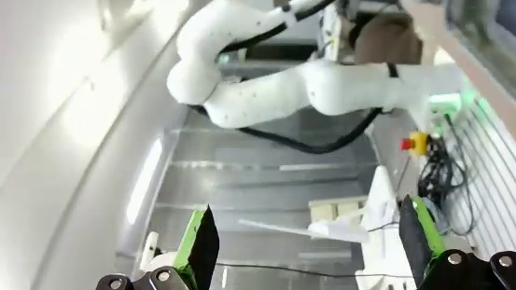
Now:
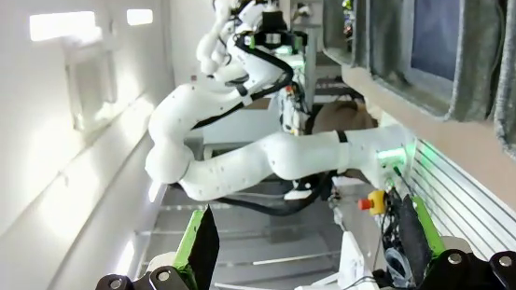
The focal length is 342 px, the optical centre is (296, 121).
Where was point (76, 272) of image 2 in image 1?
[100, 176]
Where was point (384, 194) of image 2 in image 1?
[428, 138]
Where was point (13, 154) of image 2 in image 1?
[35, 64]
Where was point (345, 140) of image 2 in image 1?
[396, 75]
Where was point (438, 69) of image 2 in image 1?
out of view
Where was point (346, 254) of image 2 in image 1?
[378, 189]
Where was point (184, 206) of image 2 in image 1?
hidden
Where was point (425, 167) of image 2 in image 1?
[478, 121]
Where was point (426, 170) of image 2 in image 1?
[480, 124]
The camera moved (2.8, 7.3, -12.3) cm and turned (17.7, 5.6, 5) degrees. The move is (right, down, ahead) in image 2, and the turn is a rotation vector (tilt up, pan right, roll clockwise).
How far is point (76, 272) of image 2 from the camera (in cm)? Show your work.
In image 1: (100, 176)
Lens distortion: too large to triangulate
Depth ≈ 201.1 cm
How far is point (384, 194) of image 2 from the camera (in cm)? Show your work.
In image 1: (428, 138)
Lens distortion: too large to triangulate
Depth ≈ 104.7 cm
